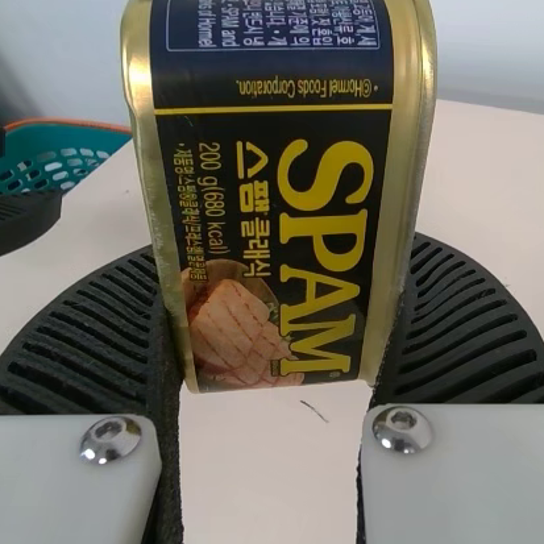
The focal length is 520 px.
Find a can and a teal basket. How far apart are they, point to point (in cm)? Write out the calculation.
Can: pixel (282, 90), depth: about 7.6 cm
Teal basket: pixel (48, 156), depth: about 81.8 cm
Offset across the image: about 44.6 cm
Depth offset = 81.8 - 7.6 = 74.2 cm
Total distance = sqrt(offset across the image^2 + depth offset^2) = sqrt(44.6^2 + 74.2^2) = 86.6 cm
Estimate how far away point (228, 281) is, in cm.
9.3
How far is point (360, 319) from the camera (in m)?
0.10
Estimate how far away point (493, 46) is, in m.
0.47
